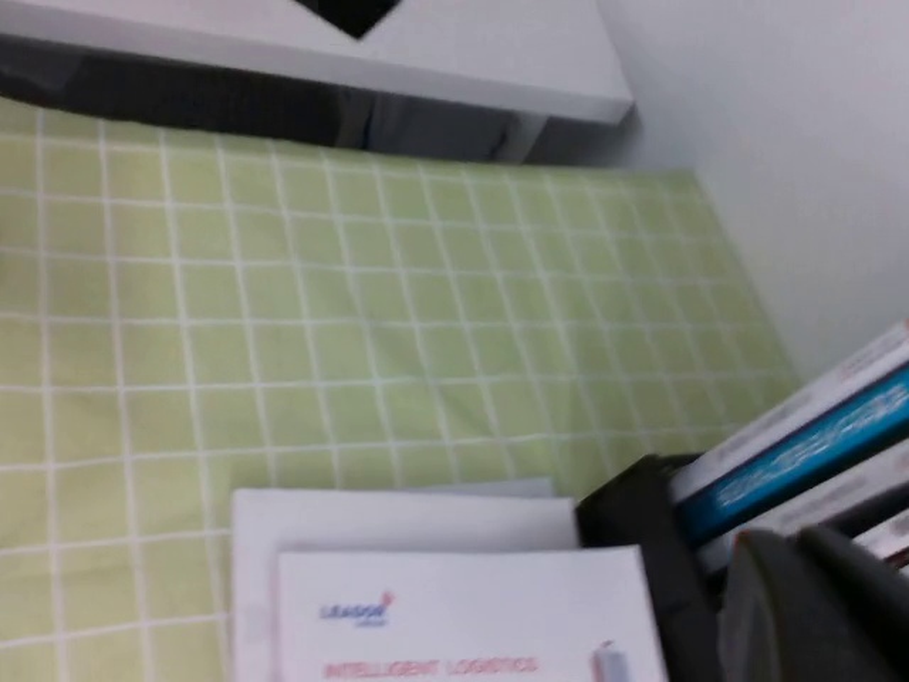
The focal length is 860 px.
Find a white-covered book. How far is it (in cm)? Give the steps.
Location: (541, 617)
Edge pixels: (279, 614), (652, 614)
Apparent span = 652 − 279 = 373 px
Physical span ≈ 22.1 cm
Depth = focal length × physical span ÷ apparent span = 860 × 22.1 ÷ 373 = 51.0 cm
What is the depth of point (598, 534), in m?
0.562
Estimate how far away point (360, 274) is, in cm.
60.9
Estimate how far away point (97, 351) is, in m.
0.510
